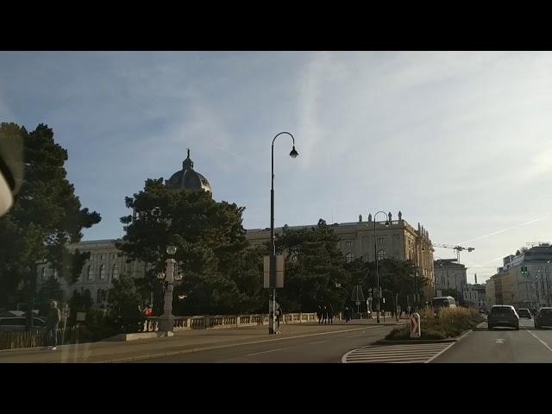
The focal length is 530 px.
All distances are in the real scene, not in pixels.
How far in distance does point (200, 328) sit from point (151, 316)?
613 centimetres

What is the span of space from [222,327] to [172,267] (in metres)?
12.4

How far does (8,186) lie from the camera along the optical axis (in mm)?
12797

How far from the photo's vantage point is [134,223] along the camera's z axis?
40031 millimetres

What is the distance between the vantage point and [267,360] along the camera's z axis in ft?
50.8

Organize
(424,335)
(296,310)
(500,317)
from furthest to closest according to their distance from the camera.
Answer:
(296,310) > (500,317) > (424,335)

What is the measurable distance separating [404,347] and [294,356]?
577cm

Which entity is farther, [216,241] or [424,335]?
[216,241]

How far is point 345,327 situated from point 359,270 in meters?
36.2

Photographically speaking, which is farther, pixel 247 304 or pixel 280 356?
pixel 247 304

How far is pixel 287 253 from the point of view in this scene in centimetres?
7462

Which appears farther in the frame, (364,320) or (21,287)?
(364,320)

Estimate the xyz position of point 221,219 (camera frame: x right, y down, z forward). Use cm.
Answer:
(-419, 96, 4088)

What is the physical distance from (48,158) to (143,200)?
1190 cm

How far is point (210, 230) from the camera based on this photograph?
40.9 meters

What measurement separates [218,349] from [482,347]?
32.9ft

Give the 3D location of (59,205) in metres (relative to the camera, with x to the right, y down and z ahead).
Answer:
(-11.69, -0.07, 28.78)

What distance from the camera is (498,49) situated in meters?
7.88

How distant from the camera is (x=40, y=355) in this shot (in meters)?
16.6

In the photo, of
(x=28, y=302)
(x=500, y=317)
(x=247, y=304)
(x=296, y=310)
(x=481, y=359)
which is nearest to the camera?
(x=481, y=359)

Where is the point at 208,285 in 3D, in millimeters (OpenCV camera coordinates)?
(-4852, 5655, 38281)

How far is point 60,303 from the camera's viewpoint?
25.2 meters

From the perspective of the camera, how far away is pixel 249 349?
2052 centimetres
